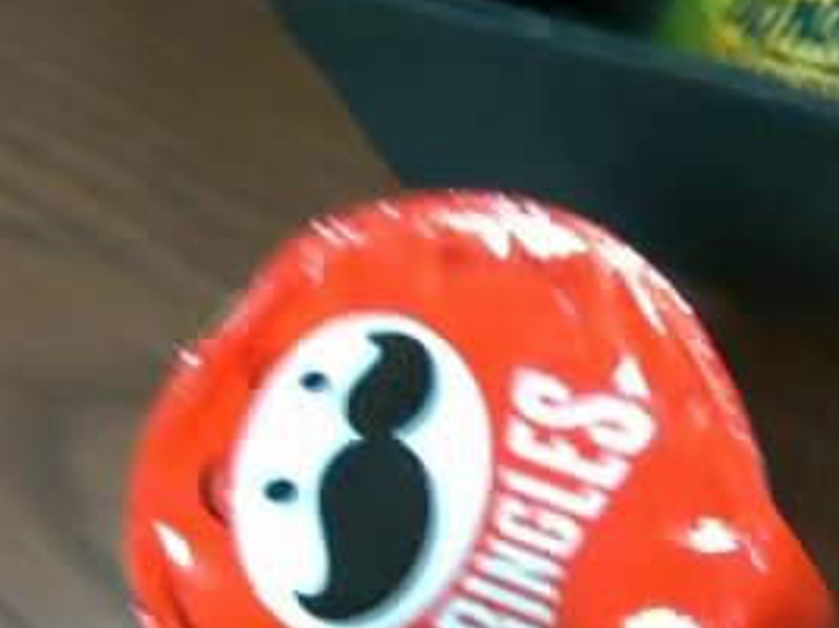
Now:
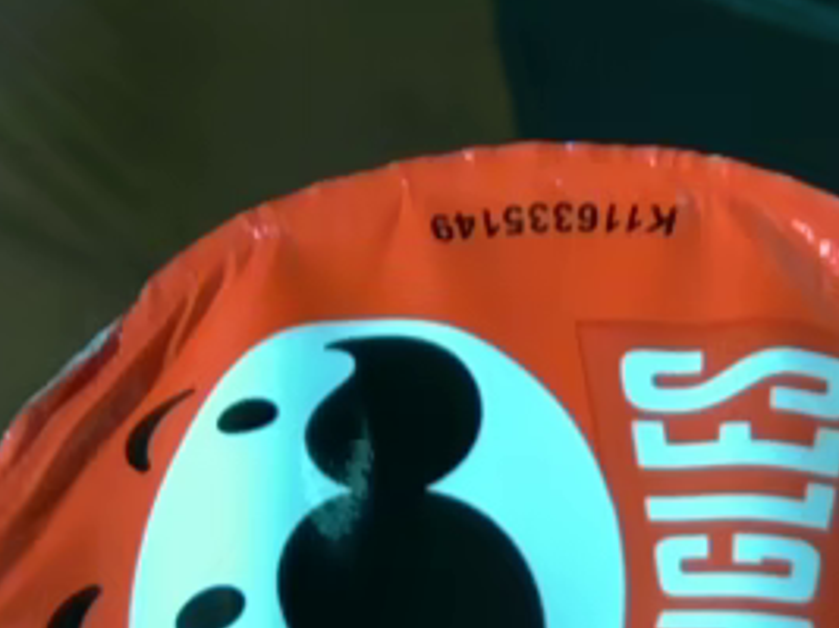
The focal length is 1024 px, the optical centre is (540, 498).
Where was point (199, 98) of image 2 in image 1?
[69, 50]
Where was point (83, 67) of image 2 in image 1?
out of view
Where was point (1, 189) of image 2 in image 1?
out of view
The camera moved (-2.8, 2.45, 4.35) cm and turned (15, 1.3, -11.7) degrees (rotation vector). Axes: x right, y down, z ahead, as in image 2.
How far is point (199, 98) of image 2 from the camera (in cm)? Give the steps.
In image 1: (69, 50)
Lens distortion: small
Without the rotation = (69, 50) rotated by (-15, -1.3, 11.7) degrees = (149, 259)
Parallax in y = 259 − 98 = 161 px
Pixels from centre = 259 − 498 = -239 px
Depth = (focal length × move down − pixels from centre × move ahead) ÷ parallax = (1024 × 2.45 − (-239) × 4.35) ÷ 161 = (2508.8 − (-1039.65)) ÷ 161 = 3548.45 ÷ 161 = 22.0 cm
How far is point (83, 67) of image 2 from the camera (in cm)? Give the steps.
In image 1: out of view, so can't triangulate
Depth ≈ 23.6 cm
